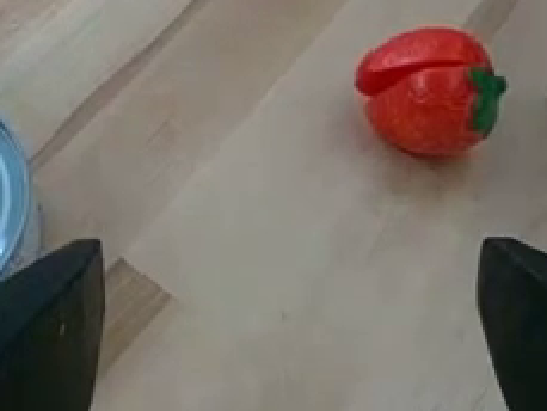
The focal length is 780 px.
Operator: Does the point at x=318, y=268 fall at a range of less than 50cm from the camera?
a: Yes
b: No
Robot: a
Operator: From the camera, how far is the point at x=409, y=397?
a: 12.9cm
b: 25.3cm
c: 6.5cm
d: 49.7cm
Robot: b
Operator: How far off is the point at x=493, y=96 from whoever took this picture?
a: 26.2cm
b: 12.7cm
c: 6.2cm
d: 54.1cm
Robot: a
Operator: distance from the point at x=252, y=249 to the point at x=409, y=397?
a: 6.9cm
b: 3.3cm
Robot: a
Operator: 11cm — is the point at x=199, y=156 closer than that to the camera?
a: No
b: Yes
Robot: a
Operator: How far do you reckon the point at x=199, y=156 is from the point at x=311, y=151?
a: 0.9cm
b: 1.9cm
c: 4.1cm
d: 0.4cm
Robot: c
